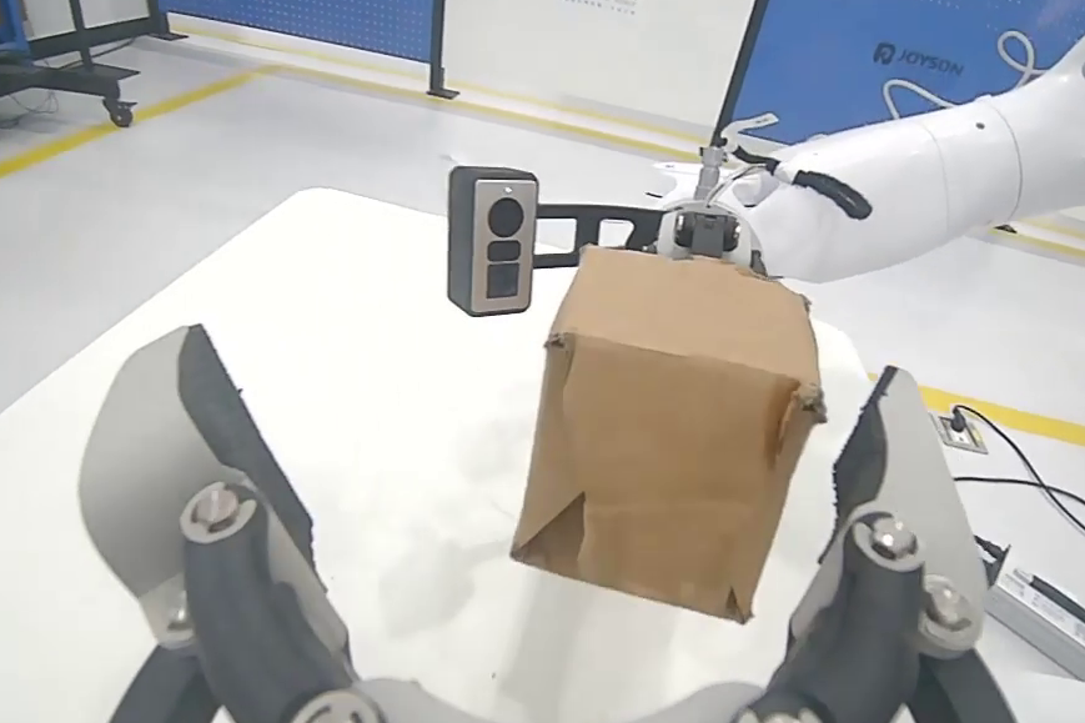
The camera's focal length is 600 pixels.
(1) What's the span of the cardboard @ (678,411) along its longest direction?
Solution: Lengthwise, the cardboard @ (678,411) comes in at around 4 in.
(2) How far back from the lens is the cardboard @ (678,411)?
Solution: The camera sees the cardboard @ (678,411) at a depth of 6 in.
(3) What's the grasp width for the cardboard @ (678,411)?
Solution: The true width of the cardboard @ (678,411) is 3 in.
